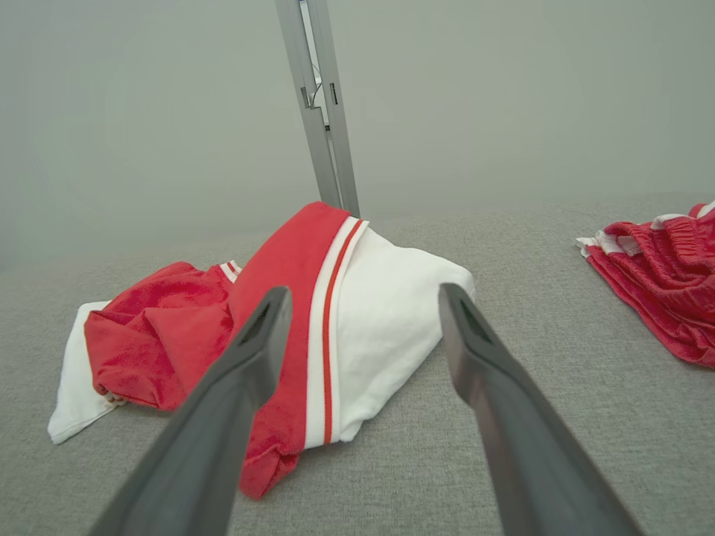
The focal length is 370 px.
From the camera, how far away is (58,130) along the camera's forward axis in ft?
2.397

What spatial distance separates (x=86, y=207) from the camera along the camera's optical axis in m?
0.822

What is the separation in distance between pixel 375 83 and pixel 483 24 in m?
0.188

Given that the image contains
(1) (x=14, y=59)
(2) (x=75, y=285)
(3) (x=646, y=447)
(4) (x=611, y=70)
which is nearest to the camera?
(3) (x=646, y=447)

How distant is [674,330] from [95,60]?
0.905 metres

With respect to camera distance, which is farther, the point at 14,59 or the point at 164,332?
the point at 14,59

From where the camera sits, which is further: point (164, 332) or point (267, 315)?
point (164, 332)

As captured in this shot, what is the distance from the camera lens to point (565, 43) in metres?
0.568

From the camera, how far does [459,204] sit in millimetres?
725

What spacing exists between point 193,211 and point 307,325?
0.688m

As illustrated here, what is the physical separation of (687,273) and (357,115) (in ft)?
1.793

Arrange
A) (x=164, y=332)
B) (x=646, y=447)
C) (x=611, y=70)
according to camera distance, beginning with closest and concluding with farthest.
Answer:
(x=646, y=447), (x=164, y=332), (x=611, y=70)

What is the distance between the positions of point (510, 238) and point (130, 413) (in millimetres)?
344

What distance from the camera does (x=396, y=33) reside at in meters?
0.585

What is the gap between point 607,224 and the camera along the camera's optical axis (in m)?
0.363

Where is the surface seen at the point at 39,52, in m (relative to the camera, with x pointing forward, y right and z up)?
(0.652, -0.599, 0.406)

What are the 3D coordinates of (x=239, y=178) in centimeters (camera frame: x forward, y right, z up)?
(74.6, -24.1, 18.3)

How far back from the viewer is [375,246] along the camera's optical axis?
265 millimetres

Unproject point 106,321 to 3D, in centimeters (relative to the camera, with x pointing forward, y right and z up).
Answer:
(24.3, -16.9, -3.6)

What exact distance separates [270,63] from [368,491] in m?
0.663

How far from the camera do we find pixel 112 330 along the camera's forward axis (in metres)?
0.232

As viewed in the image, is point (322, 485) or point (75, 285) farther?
point (75, 285)

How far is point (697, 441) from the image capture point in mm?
175
